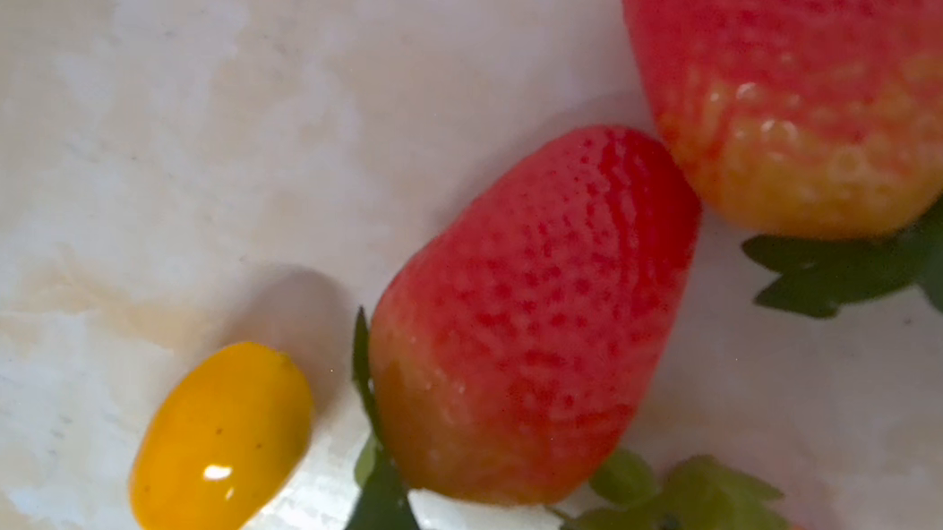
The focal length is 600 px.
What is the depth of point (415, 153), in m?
0.111
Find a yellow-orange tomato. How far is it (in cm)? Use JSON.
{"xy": [232, 425], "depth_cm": 9.8}
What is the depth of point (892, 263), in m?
0.084
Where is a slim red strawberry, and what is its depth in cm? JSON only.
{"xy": [524, 318], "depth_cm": 8.5}
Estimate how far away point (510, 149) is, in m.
0.109
